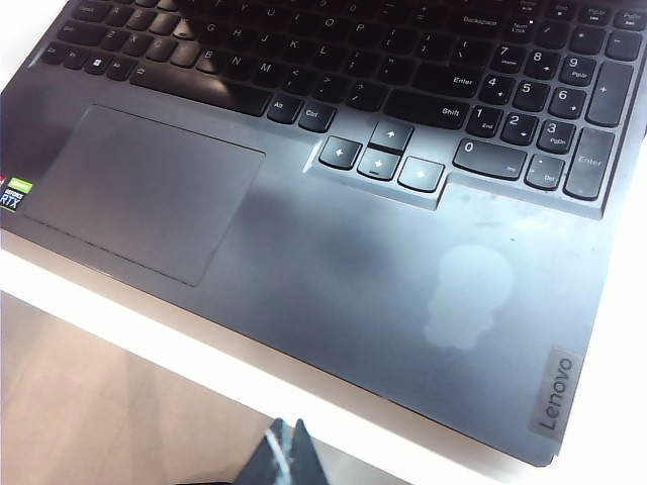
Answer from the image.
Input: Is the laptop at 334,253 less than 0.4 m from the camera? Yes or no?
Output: Yes.
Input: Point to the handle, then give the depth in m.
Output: I don't see any handle in this image.
